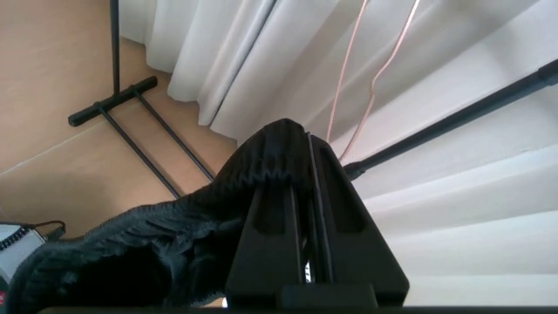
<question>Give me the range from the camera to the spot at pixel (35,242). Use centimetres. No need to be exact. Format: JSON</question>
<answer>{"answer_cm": 74}</answer>
